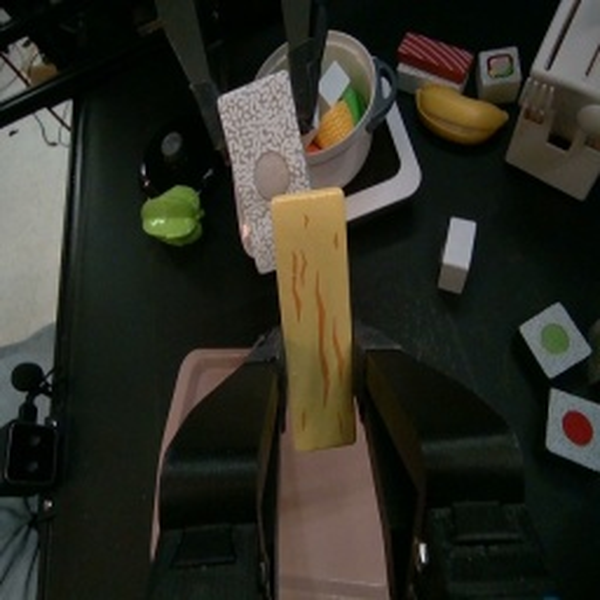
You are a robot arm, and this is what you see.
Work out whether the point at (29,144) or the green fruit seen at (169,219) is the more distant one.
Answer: I think the point at (29,144).
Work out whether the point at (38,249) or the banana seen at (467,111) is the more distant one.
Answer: I think the point at (38,249).
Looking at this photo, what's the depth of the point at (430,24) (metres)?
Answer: Maybe 0.383 metres.
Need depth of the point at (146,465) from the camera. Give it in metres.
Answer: Its depth is about 0.311 metres.
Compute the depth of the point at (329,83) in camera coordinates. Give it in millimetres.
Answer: Its depth is about 299 millimetres.
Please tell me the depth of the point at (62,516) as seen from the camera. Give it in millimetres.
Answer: It's roughly 312 millimetres from the lens.
